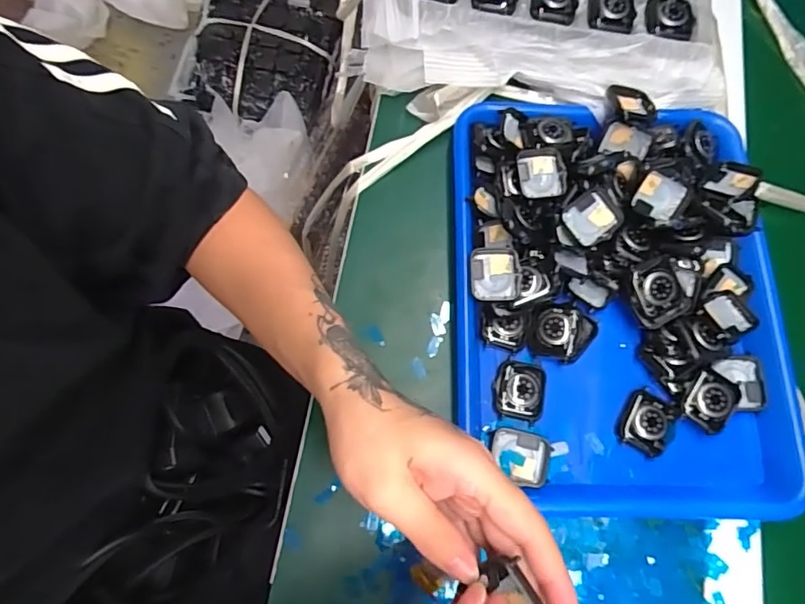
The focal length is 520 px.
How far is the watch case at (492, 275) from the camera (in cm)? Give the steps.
Opposite edges: (496, 248), (496, 302)
Actual size: about 4.1 cm
Size in pixels = 302 - 248 = 54 px
Distance from the camera = focal length * actual size / size in pixels = 520 * 4.1 / 54 = 39.5 cm
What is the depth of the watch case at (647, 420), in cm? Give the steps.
Opposite edges: (622, 409), (671, 438)
Actual size: about 4.3 cm
Size in pixels = sqrt((671 - 622)^2 + (438 - 409)^2) = 57 px
Distance from the camera = focal length * actual size / size in pixels = 520 * 4.3 / 57 = 39.2 cm
